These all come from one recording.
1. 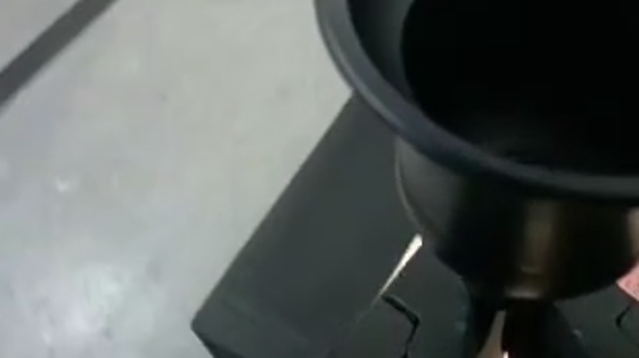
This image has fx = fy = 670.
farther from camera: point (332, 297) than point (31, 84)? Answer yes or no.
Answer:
No
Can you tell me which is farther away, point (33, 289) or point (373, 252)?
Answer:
Point (33, 289)
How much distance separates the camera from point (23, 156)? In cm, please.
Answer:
Approximately 150 cm
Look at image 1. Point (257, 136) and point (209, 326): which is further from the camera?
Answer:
Point (257, 136)
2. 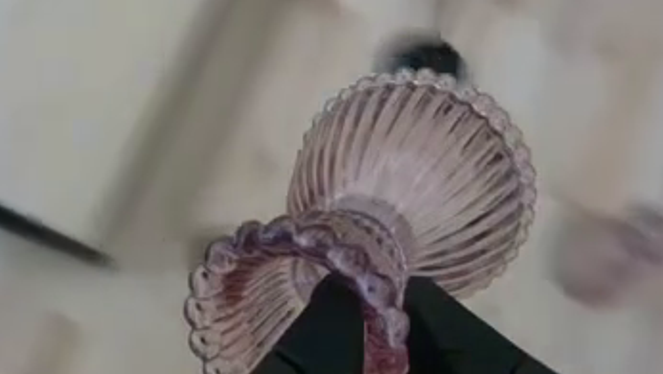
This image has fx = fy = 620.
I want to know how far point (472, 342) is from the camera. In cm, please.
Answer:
Approximately 8 cm
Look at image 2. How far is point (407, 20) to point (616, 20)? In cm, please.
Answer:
Approximately 19 cm
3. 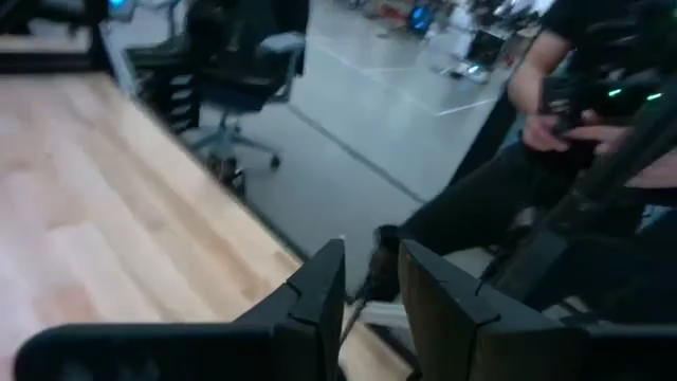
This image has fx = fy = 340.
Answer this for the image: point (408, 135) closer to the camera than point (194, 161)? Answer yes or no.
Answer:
No
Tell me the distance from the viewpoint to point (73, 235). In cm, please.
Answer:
Approximately 38 cm
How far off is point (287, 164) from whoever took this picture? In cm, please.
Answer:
Approximately 171 cm
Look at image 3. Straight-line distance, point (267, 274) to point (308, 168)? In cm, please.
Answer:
Approximately 133 cm
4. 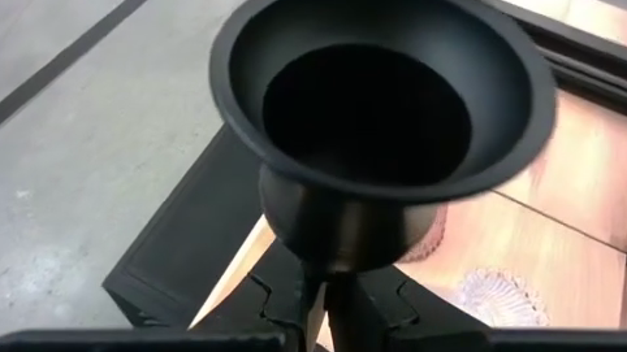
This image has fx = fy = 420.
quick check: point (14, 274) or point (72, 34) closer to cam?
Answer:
Point (14, 274)
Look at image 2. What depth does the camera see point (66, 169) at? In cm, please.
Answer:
Approximately 44 cm
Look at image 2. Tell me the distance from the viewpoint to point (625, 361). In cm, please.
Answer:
Approximately 47 cm
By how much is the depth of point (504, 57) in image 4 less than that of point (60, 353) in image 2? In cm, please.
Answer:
38 cm
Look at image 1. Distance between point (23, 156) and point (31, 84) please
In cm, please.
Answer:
Approximately 18 cm
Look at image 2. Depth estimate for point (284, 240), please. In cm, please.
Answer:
Approximately 13 cm
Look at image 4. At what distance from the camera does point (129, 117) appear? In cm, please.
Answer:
Approximately 140 cm
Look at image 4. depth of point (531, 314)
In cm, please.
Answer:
Approximately 29 cm
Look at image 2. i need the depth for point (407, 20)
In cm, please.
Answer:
Approximately 54 cm
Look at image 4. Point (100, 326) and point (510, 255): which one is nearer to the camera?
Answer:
Point (510, 255)
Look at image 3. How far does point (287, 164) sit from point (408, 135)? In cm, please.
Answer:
Approximately 107 cm
